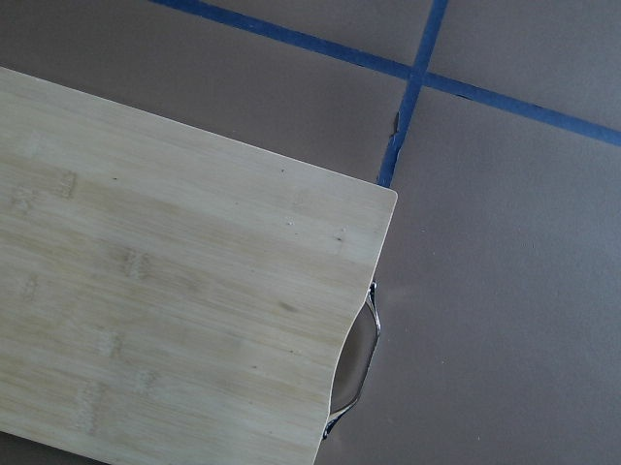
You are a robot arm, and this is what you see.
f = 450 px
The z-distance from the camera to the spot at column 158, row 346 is 31.3 centimetres.
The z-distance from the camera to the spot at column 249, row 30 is 32.3 centimetres.
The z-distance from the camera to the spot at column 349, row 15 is 32.3 centimetres.
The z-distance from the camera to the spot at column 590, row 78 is 32.6 centimetres.
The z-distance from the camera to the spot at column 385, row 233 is 31.5 centimetres.
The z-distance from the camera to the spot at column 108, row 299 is 31.3 centimetres.
